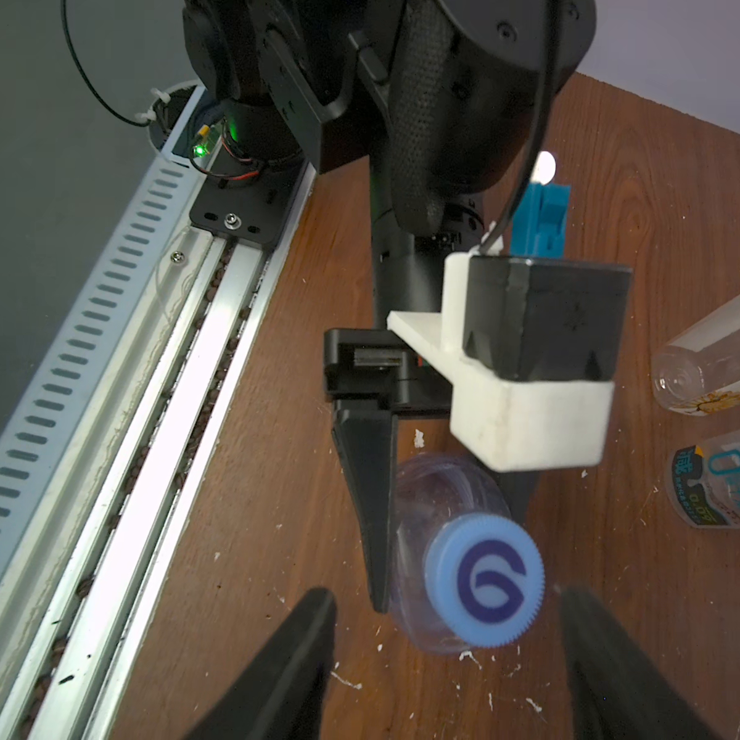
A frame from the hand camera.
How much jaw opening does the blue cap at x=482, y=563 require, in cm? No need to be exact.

roughly 4 centimeters

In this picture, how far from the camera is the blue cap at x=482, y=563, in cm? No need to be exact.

roughly 12 centimeters

